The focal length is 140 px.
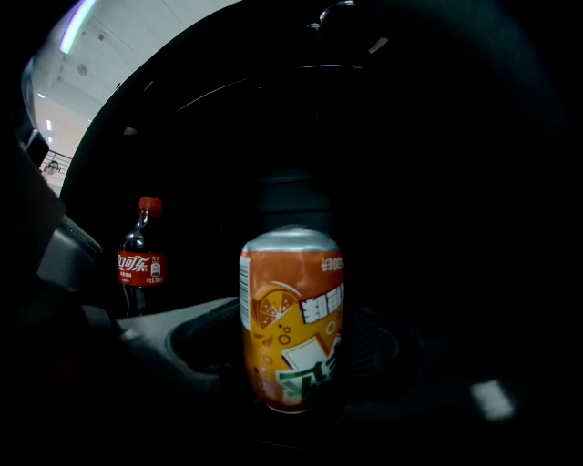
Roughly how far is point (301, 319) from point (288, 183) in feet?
1.03

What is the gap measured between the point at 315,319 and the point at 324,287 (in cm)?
1.5

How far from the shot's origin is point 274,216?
0.32m

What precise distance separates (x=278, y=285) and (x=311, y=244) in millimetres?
24

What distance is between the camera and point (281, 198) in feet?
1.05

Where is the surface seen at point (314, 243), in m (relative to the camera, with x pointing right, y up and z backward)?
(0.011, -0.005, -0.064)

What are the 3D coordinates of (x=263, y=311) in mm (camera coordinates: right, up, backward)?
(-13, -35, -56)

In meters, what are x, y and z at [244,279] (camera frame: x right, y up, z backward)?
(-0.023, -0.023, -0.064)

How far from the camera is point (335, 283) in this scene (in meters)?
0.06

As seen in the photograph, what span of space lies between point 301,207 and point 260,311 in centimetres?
27.0

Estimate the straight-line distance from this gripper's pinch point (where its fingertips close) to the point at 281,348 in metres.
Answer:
0.05

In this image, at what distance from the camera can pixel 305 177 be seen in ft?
1.03

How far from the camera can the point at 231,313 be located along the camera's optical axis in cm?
6.7

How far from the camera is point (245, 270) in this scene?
64mm

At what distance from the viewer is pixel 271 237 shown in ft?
0.22

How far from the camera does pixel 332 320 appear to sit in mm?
61

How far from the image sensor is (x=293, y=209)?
31.1 centimetres

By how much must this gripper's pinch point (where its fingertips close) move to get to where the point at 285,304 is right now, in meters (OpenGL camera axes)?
(0.004, 0.023, 0.053)

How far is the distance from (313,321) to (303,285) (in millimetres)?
18
